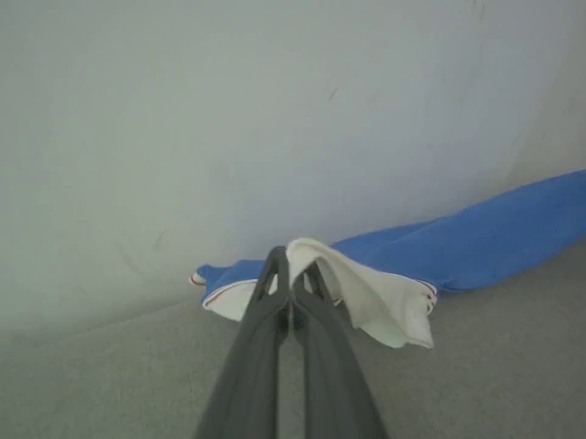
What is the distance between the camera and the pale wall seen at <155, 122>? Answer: 0.278 m
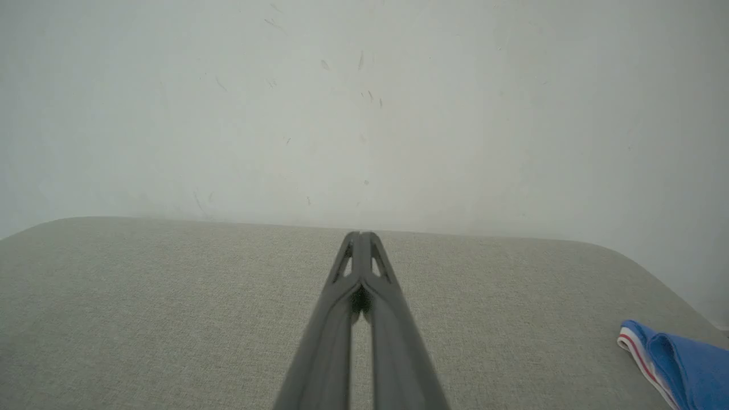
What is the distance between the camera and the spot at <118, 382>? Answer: 0.209 m
